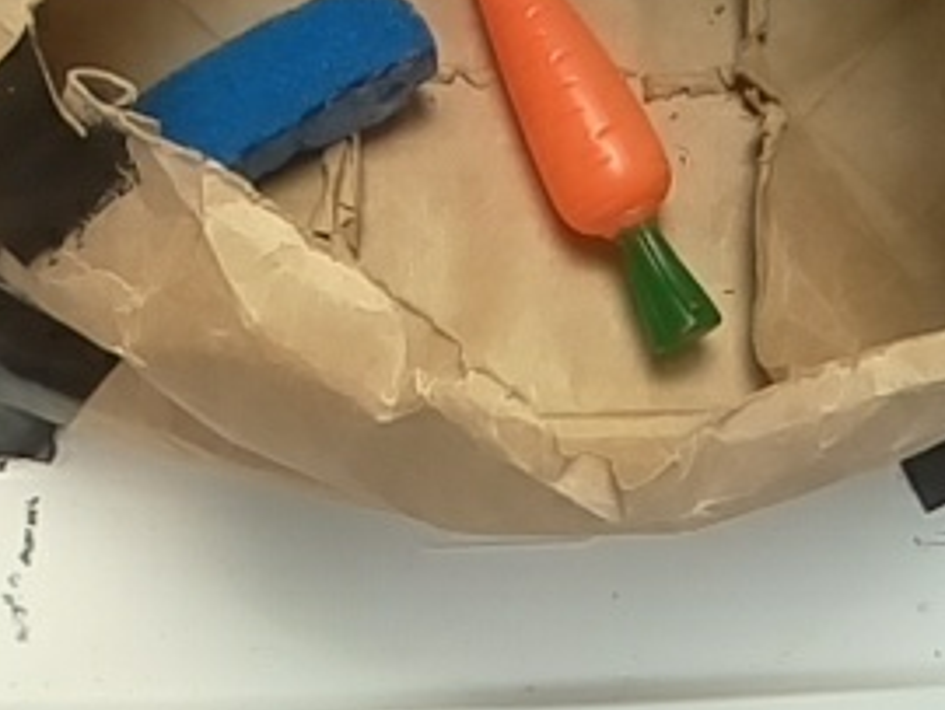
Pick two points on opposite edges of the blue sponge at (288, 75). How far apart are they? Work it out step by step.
True size: about 3.3 cm
Edge pixels: (262, 22), (324, 147)
Apparent size = sqrt((324 - 262)^2 + (147 - 22)^2) = 140 px
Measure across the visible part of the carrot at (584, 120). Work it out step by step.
True size: about 3.0 cm
Edge pixels: (523, 146), (639, 98)
Apparent size = sqrt((639 - 523)^2 + (146 - 98)^2) = 126 px
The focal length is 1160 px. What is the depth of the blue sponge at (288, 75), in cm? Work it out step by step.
Distance from the camera = focal length * true size / apparent size = 1160 * 3.3 / 140 = 27.3 cm
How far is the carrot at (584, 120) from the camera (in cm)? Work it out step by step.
Distance from the camera = focal length * true size / apparent size = 1160 * 3.0 / 126 = 27.6 cm
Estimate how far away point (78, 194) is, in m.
0.178
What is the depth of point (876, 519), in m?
0.286
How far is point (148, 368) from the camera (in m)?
0.196
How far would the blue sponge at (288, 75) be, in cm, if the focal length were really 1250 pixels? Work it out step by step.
Distance from the camera = focal length * true size / apparent size = 1250 * 3.3 / 140 = 29.5 cm
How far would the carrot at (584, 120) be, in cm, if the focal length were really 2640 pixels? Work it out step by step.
Distance from the camera = focal length * true size / apparent size = 2640 * 3.0 / 126 = 62.9 cm
